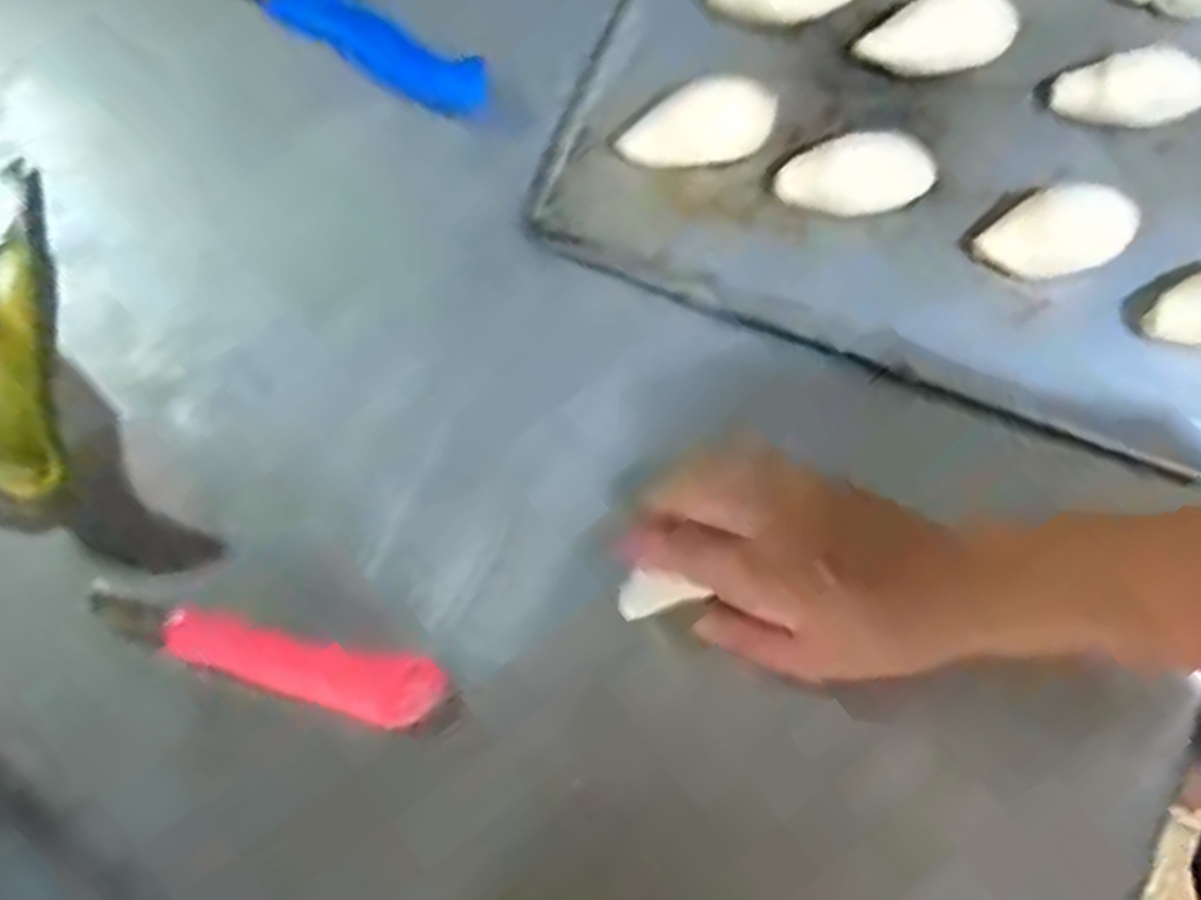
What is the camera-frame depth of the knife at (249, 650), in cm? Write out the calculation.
Opposite edges: (93, 613), (453, 691)
Physical size parallel to the image plane ≈ 17.9 cm
Size in pixels = √((453 − 93)² + (691 − 613)²) = 368 px
Focal length ≈ 1070 px
Distance from the camera = focal length × physical size ÷ size in pixels = 1070 × 17.9 ÷ 368 = 52.0 cm
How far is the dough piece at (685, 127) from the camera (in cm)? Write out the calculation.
Opposite edges: (615, 138), (773, 129)
Physical size parallel to the image plane ≈ 8.2 cm
Size in pixels = √((773 − 615)² + (138 − 129)²) = 158 px
Distance from the camera = focal length × physical size ÷ size in pixels = 1070 × 8.2 ÷ 158 = 55.5 cm
